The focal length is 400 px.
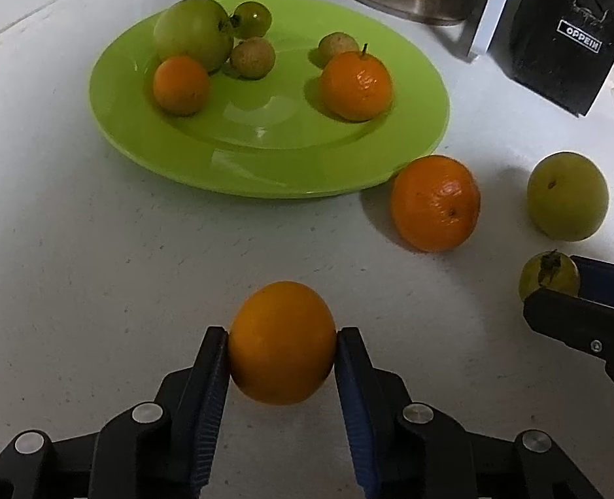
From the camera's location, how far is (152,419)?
7.2cm

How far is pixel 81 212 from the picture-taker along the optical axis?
6.74 inches

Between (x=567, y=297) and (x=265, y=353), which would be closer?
(x=265, y=353)

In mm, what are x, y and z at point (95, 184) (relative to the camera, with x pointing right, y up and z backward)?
(-107, 32, -181)

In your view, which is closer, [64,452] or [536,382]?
[64,452]

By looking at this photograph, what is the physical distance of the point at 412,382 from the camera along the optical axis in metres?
0.15

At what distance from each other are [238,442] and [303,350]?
0.05 metres

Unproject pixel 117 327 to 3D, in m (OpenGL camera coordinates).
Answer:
(-0.075, -0.032, -0.145)

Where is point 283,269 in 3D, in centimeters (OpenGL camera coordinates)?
(-1.0, -0.8, -17.0)

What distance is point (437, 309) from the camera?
6.68 inches

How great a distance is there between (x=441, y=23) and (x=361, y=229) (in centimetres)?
28.6

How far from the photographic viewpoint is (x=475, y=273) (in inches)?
7.21

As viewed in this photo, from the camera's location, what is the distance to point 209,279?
0.535 feet

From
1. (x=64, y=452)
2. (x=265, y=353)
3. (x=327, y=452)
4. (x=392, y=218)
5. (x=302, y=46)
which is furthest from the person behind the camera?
(x=302, y=46)

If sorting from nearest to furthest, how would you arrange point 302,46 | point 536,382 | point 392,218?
point 536,382, point 392,218, point 302,46

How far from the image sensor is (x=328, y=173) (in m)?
0.18

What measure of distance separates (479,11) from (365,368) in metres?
0.43

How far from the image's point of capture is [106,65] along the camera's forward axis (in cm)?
20.8

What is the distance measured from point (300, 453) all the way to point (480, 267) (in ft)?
0.40

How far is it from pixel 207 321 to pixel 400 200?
0.09 m

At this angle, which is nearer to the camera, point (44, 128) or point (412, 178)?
point (412, 178)

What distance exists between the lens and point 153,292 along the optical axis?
0.16 meters
